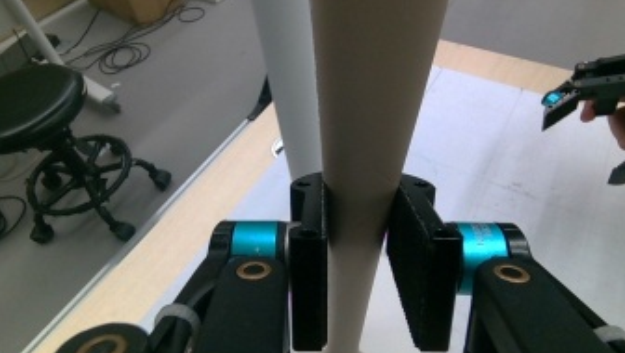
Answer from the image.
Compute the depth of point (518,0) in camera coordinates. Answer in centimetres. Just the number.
185.0
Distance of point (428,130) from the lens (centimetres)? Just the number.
56.1
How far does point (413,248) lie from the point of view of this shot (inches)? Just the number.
3.3
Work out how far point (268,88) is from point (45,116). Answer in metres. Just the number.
0.835
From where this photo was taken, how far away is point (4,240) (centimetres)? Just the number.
134.3
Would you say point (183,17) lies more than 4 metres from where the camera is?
nope
